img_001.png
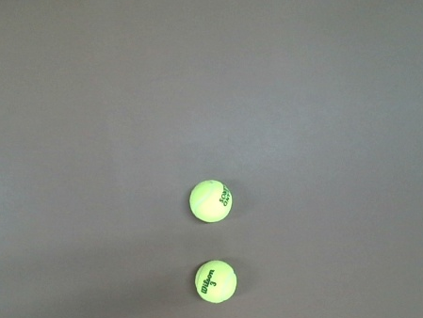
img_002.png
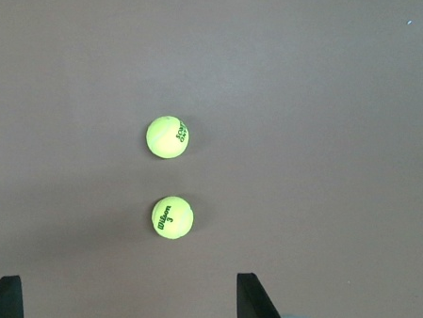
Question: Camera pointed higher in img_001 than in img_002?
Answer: yes

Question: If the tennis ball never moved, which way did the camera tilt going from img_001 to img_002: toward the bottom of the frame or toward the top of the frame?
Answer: toward the bottom of the frame

